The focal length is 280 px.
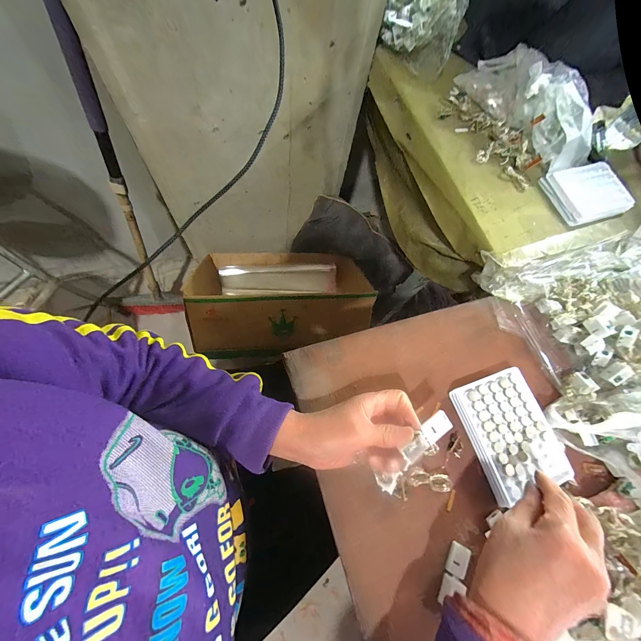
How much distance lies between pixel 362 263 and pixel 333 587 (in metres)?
1.001

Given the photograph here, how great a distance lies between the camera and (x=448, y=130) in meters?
0.463

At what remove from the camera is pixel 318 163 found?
0.699m

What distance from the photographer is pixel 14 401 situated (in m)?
0.147

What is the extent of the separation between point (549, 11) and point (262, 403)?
2.379 feet

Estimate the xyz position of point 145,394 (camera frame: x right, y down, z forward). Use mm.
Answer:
(-173, 73, 271)

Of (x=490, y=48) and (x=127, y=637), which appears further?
(x=490, y=48)

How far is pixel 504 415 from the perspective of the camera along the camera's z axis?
321mm

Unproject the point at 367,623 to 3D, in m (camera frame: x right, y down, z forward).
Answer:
(0.044, 0.284, 0.258)

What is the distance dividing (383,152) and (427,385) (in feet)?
1.711

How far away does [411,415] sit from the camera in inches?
10.63

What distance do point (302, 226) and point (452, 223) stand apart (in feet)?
1.755

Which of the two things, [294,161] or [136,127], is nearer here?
[136,127]

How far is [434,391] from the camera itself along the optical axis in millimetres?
342

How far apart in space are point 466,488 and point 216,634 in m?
0.267

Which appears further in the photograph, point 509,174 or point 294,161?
point 294,161

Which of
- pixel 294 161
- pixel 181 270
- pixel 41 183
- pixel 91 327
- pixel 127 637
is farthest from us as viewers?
pixel 181 270

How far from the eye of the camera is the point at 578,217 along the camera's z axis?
41.7 cm

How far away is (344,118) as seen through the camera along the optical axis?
0.612 meters

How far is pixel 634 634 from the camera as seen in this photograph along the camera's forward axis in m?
0.236

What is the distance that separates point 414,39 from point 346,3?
0.124m

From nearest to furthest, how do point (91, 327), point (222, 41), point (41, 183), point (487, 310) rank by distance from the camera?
1. point (91, 327)
2. point (487, 310)
3. point (222, 41)
4. point (41, 183)

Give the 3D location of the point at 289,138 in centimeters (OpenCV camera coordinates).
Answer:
(-6.9, -39.9, 60.3)
